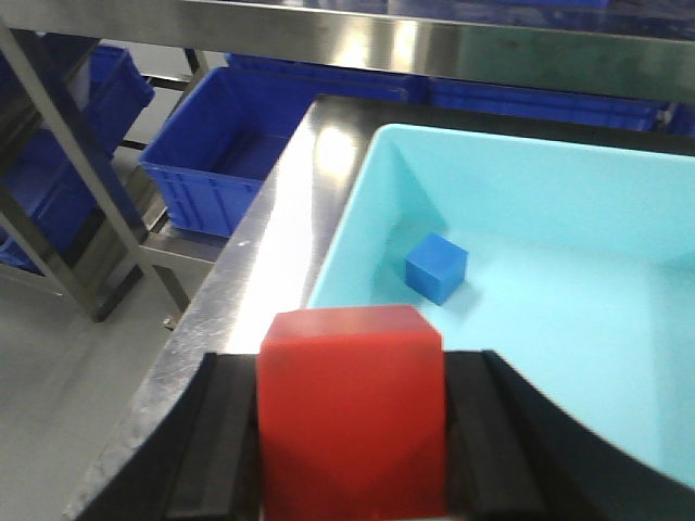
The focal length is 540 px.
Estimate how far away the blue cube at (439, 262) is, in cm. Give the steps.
Physical size ≈ 4.6 cm
Edges: (419, 293), (452, 244)
Size in pixels = sqrt((452 - 419)^2 + (293 - 244)^2) = 59 px
Depth = focal length * physical size / size in pixels = 540 * 4.6 / 59 = 42.1 cm
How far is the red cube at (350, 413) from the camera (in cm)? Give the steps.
Physical size ≈ 3.4 cm
Edges: (259, 416), (445, 411)
Size in pixels = sqrt((445 - 259)^2 + (416 - 411)^2) = 186 px
Depth = focal length * physical size / size in pixels = 540 * 3.4 / 186 = 9.9 cm
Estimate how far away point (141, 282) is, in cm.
146.2
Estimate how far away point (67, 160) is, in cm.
123.2
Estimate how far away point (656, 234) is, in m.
0.40
